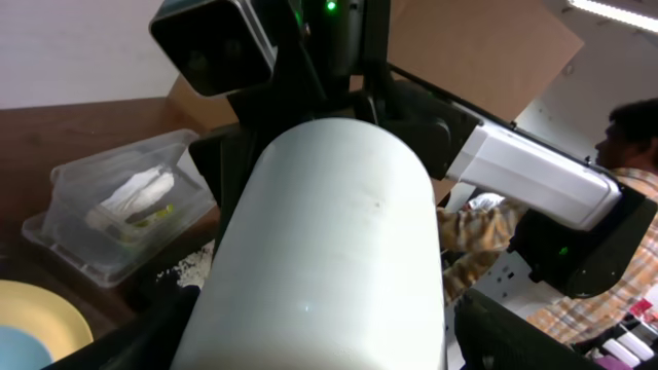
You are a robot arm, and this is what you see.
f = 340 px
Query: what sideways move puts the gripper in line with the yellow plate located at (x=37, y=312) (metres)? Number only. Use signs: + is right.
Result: -0.315
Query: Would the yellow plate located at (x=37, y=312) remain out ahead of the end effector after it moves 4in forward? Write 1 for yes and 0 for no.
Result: 1
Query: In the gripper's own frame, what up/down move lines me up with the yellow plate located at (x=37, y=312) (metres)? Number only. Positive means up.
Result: -0.207
